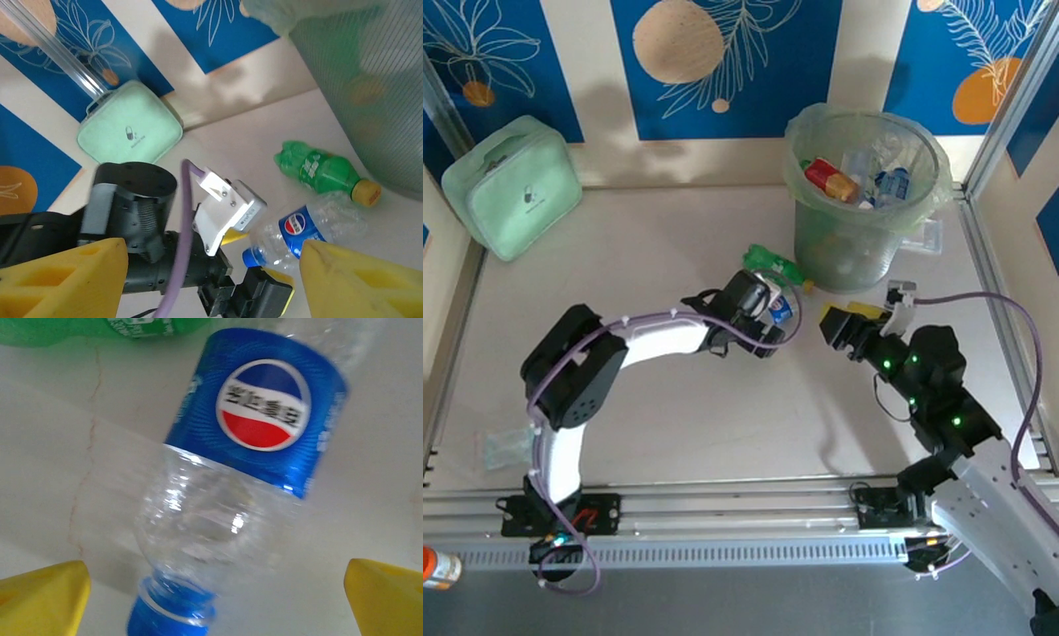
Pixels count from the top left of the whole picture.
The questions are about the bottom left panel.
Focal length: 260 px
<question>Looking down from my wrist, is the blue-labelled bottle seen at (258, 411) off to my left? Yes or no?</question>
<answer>No.</answer>
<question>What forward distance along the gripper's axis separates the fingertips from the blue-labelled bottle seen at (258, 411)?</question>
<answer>5 mm.</answer>
